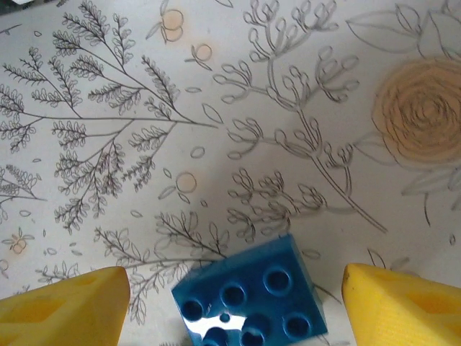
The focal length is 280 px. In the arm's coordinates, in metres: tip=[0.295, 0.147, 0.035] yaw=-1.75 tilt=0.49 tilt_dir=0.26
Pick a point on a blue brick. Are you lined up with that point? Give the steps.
Blue brick: pixel (248, 299)
Going straight down, the gripper lands at: (237, 277)
Error right in the image: about 0.004 m
Error up in the image: about -0.007 m
Image right, in the arm's axes = (cos(yaw), sin(yaw)) = (cos(-1.75), sin(-1.75)) = (-0.178, -0.984)
Image up, in the arm's axes = (-sin(yaw), cos(yaw)) = (0.984, -0.178)
Move = error right * image right + error up * image up = 0.004 * (-0.178, -0.984) + (-0.007) * (0.984, -0.178) = (-0.008, -0.003) m
Goal = tip + move = (0.295, 0.147) + (-0.008, -0.003) = (0.287, 0.144) m
Distance to move = sqrt((-0.008)^2 + (-0.003)^2) = 0.009 m
Lined up (within 0.02 m)? 0.009 < 0.02, so yes
